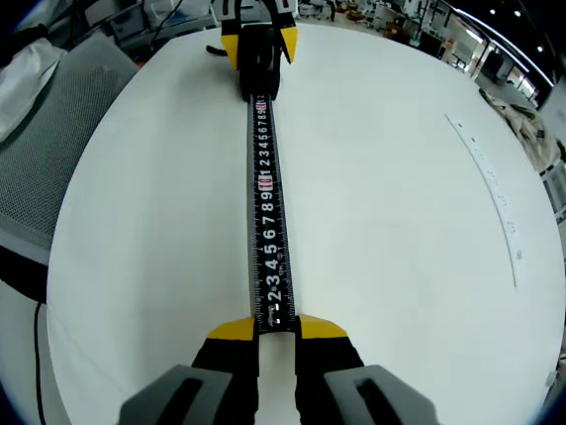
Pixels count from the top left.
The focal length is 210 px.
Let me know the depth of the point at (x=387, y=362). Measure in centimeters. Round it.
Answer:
Around 11 centimeters.
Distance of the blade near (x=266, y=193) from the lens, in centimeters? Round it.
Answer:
15 centimeters from the camera.
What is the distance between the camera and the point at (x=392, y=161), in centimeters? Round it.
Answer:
Its depth is about 19 centimeters.
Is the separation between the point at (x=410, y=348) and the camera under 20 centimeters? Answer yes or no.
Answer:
yes
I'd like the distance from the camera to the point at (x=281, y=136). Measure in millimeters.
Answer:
Looks like 194 millimeters.
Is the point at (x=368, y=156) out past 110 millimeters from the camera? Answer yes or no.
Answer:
yes
